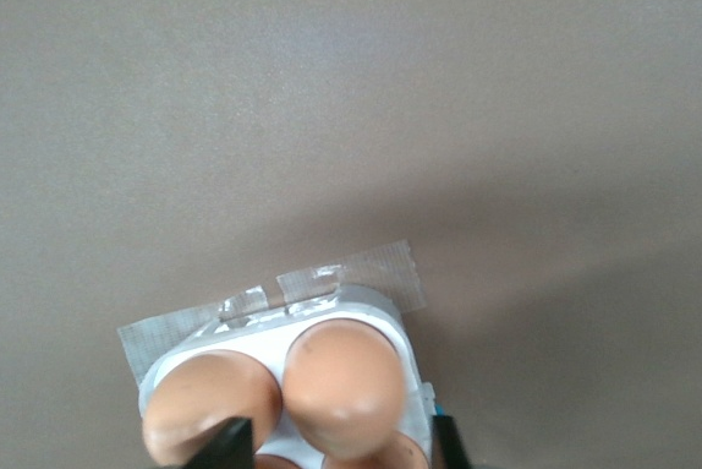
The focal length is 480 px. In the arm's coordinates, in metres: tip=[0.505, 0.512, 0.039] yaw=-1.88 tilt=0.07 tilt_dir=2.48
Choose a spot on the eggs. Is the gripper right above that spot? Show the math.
Eggs: pixel (345, 383)
Spot straight below the gripper: (341, 437)
Error right in the image ≈ 0.002 m
Error up in the image ≈ 0.022 m
Image right, in the arm's axes = (cos(yaw), sin(yaw)) = (cos(-1.88), sin(-1.88)) = (-0.304, -0.953)
Image up, in the arm's axes = (-sin(yaw), cos(yaw)) = (0.953, -0.304)
Move = error right × image right + error up × image up = 0.002 × (-0.304, -0.953) + 0.022 × (0.953, -0.304) = (0.020, -0.009) m
Target = tip + move = (0.505, 0.512) + (0.020, -0.009) = (0.525, 0.503) m
Distance to move = √(0.020² + (-0.009)²) = 0.022 m
Lined up (within 0.02 m)? 0.022 ≥ 0.02, so no
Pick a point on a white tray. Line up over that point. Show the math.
White tray: pixel (394, 317)
Spot straight below the gripper: (341, 437)
Error right in the image ≈ 0.019 m
Error up in the image ≈ 0.035 m
Image right, in the arm's axes = (cos(yaw), sin(yaw)) = (cos(-1.88), sin(-1.88)) = (-0.304, -0.953)
Image up, in the arm's axes = (-sin(yaw), cos(yaw)) = (0.953, -0.304)
Move = error right × image right + error up × image up = 0.019 × (-0.304, -0.953) + 0.035 × (0.953, -0.304) = (0.028, -0.029) m
Target = tip + move = (0.505, 0.512) + (0.028, -0.029) = (0.533, 0.483) m
Distance to move = √(0.028² + (-0.029)²) = 0.040 m
Lined up to begin with (within 0.02 m)? 0.040 ≥ 0.02, so no
